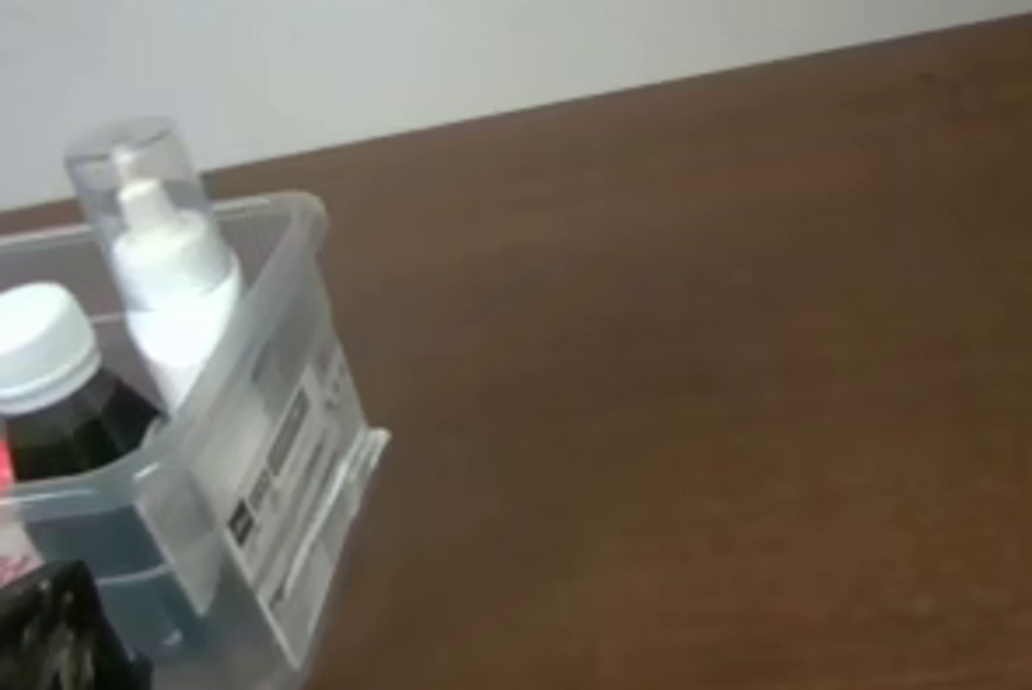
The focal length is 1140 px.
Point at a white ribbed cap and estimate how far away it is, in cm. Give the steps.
Pixel: (26, 352)
Edges: (1, 296), (52, 400)
Apparent size = sqrt((52 - 1)**2 + (400 - 296)**2) = 116 px
Physical size ~ 3.1 cm
Distance from the camera = focal length * physical size / apparent size = 1140 * 3.1 / 116 = 30.5 cm
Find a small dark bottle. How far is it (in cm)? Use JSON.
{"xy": [75, 415], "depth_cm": 29.7}
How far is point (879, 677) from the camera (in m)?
0.279
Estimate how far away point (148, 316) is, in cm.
30.7
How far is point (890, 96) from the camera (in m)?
0.556
